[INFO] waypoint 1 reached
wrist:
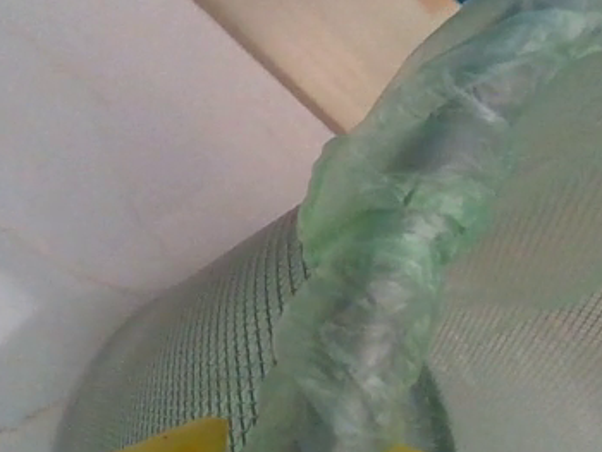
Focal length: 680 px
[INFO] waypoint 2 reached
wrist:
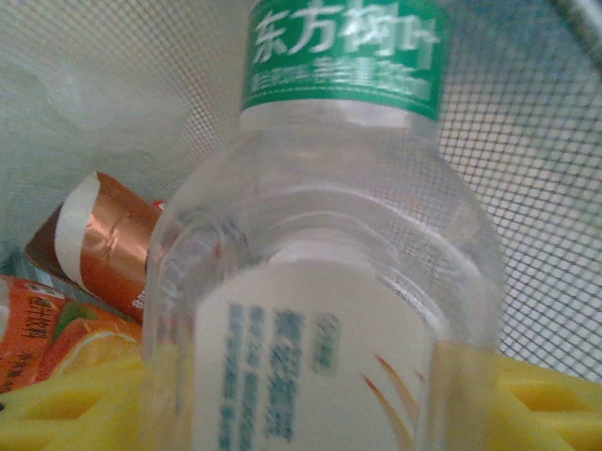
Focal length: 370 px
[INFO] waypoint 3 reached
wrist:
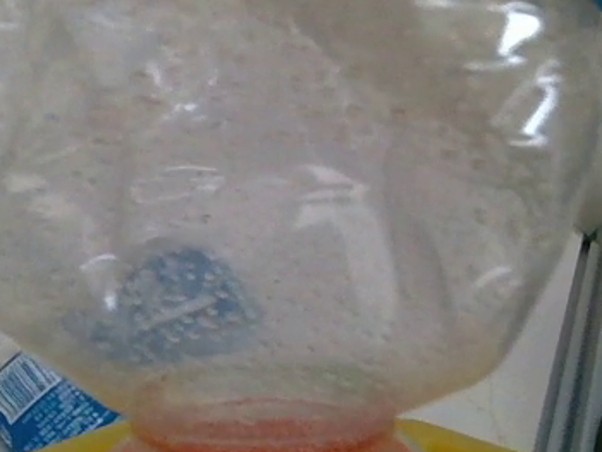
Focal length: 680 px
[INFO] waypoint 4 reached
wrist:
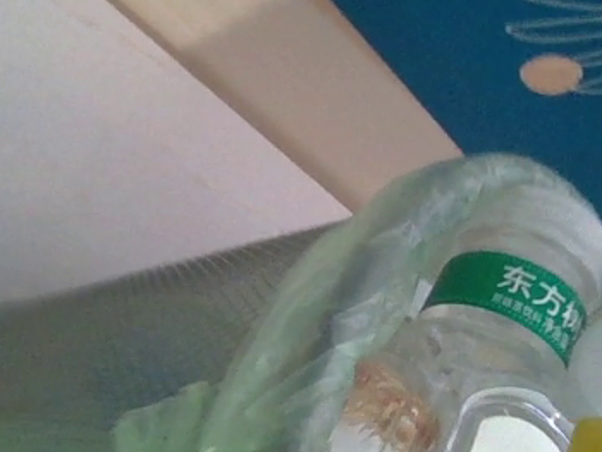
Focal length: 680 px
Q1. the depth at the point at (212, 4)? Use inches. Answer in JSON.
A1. {"result_in": 16.9}

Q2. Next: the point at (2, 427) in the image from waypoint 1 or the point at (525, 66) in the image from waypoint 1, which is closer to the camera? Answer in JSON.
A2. {"result": "point at (525, 66) in the image from waypoint 1"}

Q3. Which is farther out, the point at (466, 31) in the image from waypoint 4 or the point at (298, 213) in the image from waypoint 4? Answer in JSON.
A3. {"result": "point at (298, 213) in the image from waypoint 4"}

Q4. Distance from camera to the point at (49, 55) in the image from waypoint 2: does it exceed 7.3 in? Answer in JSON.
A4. {"result": false}

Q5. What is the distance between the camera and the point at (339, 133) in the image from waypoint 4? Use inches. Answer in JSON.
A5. {"result_in": 20.7}

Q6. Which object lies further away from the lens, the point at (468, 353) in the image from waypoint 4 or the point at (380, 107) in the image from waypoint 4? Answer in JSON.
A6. {"result": "point at (380, 107) in the image from waypoint 4"}

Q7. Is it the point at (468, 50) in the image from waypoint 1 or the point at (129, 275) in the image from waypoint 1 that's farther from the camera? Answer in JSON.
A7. {"result": "point at (129, 275) in the image from waypoint 1"}

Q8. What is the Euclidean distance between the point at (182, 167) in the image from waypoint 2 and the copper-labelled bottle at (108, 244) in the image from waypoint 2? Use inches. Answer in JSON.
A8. {"result_in": 2.5}

